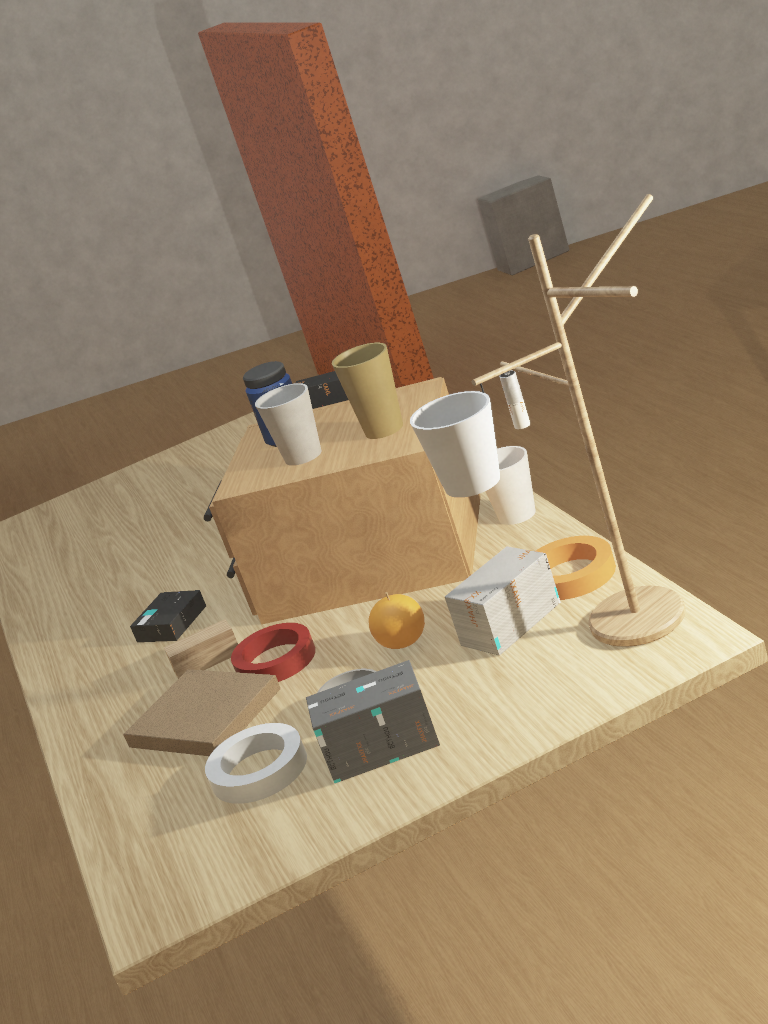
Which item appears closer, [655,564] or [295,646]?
[295,646]

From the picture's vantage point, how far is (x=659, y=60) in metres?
4.873

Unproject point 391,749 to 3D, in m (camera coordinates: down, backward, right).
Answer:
(0.255, -1.555, 0.008)

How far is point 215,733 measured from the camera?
1686 mm

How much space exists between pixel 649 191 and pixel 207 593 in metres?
3.432

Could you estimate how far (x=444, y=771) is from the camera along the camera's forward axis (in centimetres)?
152.0

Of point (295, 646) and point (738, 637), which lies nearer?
point (738, 637)

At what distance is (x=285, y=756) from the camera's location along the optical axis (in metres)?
1.593

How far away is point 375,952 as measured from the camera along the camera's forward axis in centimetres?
220.7

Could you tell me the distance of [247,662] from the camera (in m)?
1.809

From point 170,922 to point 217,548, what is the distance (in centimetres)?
84.7

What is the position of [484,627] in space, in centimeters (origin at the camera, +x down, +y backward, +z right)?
(13.4, -167.9, 11.6)

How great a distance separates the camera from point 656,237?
16.025 ft

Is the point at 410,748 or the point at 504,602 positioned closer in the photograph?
the point at 410,748

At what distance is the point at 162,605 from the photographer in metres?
2.020

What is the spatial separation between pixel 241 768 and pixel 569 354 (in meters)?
0.592

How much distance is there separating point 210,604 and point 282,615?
0.157 m
